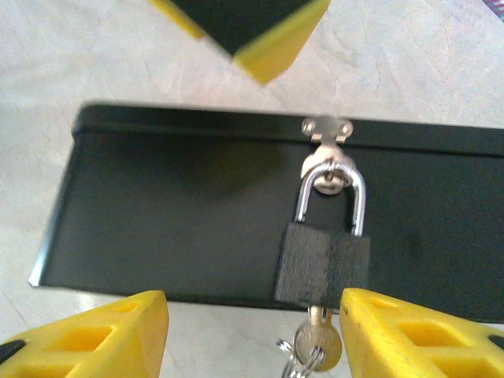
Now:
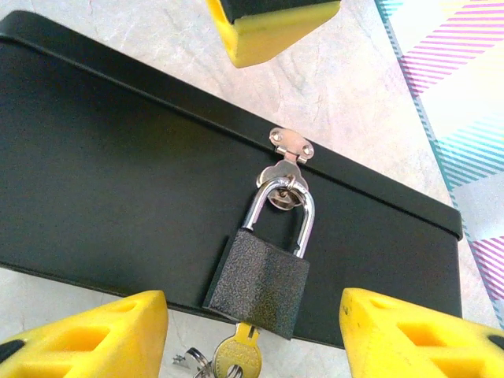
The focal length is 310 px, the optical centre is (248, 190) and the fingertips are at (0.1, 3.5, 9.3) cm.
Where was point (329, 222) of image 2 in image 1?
[389, 192]
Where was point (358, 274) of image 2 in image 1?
[436, 236]
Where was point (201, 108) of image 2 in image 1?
[233, 126]
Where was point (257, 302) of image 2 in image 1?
[320, 285]
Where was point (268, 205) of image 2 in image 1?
[318, 193]
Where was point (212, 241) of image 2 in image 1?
[271, 240]
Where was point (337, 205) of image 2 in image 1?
[396, 172]
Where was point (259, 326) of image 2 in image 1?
[329, 307]
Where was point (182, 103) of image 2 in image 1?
[215, 127]
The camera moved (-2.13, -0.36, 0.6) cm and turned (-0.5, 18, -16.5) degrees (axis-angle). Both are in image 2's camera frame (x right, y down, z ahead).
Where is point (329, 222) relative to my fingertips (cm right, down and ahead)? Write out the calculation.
In image 1: (389, 192)
Lens distortion: small
Without the rotation = (389, 192) rotated by (0.5, -18, 16.5) degrees = (279, 213)
Parallax in x = 279 - 329 = -50 px
Pixels from centre = 279 - 248 = 31 px
Depth = (focal length * move right - pixels from centre * move ahead) / parallax = (310 * (-2.13) - 31 * 0.6) / (-50) = (-660.3 - 18.6) / (-50) = -678.9 / (-50) = 13.6 cm
Right of the camera = (x - centre x) * depth / focal length = (329 - 248) * 13.6 / 310 = 3.6 cm
Down from the camera = (y - centre y) * depth / focal length = (222 - 190) * 13.6 / 310 = 1.4 cm
From the fingertips = (right, down, depth) - fingertips = (3.6, 1.4, 13.6) - (0.1, 3.5, 9.3) = (3.5, -2.1, 4.3) cm
Between the fingers? no
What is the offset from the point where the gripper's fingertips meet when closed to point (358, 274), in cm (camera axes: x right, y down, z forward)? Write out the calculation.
In image 1: (436, 236)
Lens distortion: small
Without the rotation = (436, 236) rotated by (0.5, -18, 16.5) degrees = (305, 261)
Parallax in x = 305 - 358 = -53 px
Pixels from centre = 305 - 248 = 57 px
Depth = (focal length * move right - pixels from centre * move ahead) / parallax = (310 * (-2.13) - 57 * 0.6) / (-53) = (-660.3 - 34.2) / (-53) = -694.5 / (-53) = 13.1 cm
Right of the camera = (x - centre x) * depth / focal length = (358 - 248) * 13.1 / 310 = 4.6 cm
Down from the camera = (y - centre y) * depth / focal length = (274 - 190) * 13.1 / 310 = 3.5 cm
From the fingertips = (right, down, depth) - fingertips = (4.6, 3.5, 13.1) - (0.1, 3.5, 9.3) = (4.5, 0.0, 3.8) cm
Between the fingers? no
